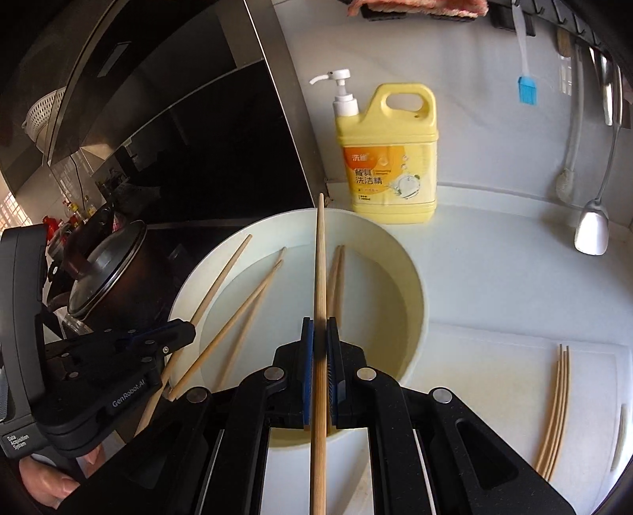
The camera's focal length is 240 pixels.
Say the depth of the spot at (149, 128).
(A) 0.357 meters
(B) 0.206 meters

(A)

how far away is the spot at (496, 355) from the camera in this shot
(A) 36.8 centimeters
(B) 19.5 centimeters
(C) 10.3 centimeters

(B)

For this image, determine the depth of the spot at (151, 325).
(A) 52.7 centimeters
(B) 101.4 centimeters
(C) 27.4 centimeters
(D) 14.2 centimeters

(C)

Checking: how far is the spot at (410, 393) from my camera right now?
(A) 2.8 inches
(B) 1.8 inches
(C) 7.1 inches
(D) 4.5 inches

(A)

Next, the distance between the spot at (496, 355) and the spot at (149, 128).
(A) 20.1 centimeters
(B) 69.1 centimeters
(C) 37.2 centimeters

(B)

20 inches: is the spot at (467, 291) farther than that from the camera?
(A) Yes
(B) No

(B)

